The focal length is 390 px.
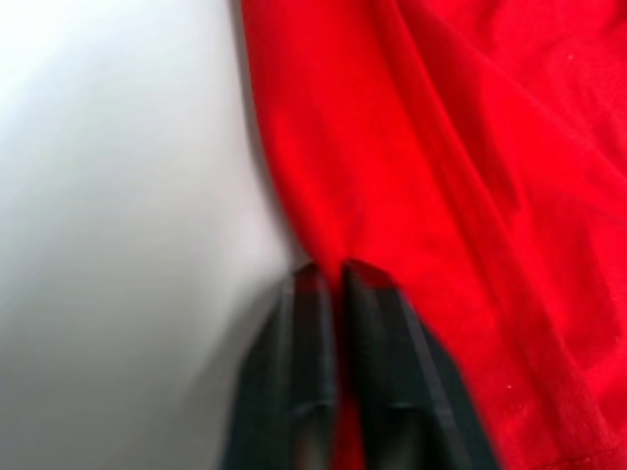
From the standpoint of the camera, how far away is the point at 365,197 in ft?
0.342

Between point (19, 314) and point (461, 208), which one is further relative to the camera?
point (461, 208)

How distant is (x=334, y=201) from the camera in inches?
3.94

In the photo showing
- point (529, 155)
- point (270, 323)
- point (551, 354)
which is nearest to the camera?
point (270, 323)

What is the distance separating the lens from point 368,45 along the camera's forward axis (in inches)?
4.85

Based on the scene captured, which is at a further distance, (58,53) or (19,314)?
(58,53)

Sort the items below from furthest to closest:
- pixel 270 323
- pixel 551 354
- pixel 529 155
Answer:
pixel 529 155 → pixel 551 354 → pixel 270 323

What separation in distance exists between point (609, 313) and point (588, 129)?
71 millimetres

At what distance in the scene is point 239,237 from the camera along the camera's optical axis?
3.84 inches

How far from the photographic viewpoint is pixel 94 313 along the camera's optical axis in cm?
8.6

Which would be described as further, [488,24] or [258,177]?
[488,24]

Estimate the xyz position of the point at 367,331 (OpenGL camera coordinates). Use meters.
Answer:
(0.010, -0.018, -0.069)

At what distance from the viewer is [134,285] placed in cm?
8.9

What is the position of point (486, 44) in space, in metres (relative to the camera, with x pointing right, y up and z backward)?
(0.065, 0.070, -0.141)

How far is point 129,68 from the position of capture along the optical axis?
0.110 meters

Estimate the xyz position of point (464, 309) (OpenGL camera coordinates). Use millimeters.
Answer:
(40, -20, -100)

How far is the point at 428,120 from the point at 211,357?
9.1 cm

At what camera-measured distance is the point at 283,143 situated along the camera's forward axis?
10.0cm

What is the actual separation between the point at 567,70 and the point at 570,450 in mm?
135

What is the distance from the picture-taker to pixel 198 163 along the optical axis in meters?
0.103

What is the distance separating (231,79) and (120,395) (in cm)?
8.7

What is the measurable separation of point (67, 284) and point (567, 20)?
21.2cm

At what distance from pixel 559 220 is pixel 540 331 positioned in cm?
3.9
